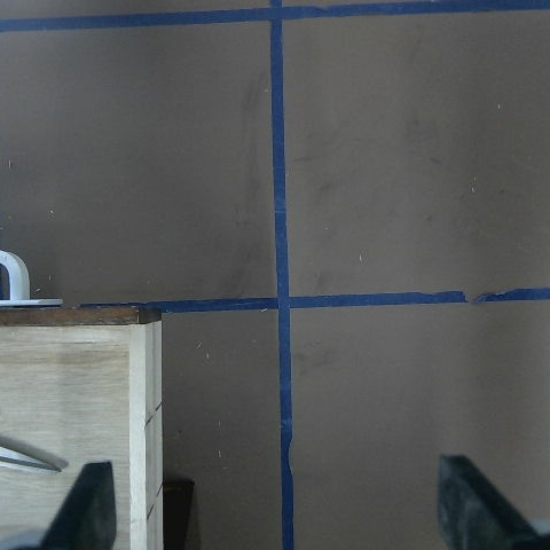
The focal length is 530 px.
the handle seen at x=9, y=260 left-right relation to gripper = Left.
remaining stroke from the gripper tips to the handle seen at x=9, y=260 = 15.4 centimeters.
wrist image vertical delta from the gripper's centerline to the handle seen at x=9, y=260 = Up 5.1 centimeters.
